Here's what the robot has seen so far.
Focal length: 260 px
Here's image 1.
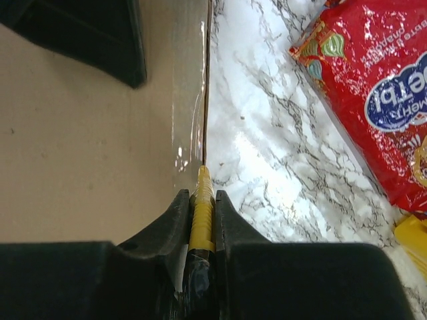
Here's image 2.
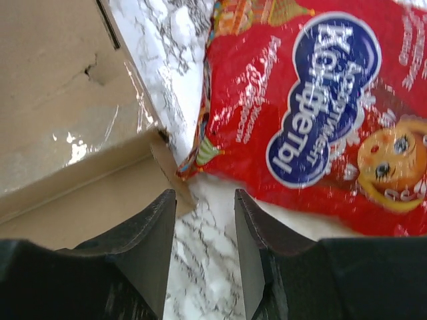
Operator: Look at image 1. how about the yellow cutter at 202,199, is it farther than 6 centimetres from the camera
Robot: yes
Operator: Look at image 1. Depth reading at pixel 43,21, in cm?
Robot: 12.9
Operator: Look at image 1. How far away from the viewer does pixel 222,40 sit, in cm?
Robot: 24.4
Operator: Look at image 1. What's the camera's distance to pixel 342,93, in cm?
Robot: 23.8
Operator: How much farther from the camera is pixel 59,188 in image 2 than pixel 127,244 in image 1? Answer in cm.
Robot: 13.4
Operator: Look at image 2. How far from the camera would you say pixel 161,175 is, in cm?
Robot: 23.1
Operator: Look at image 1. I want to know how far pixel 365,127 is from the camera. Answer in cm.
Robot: 24.5
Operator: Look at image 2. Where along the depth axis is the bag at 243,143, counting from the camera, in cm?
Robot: 19.2
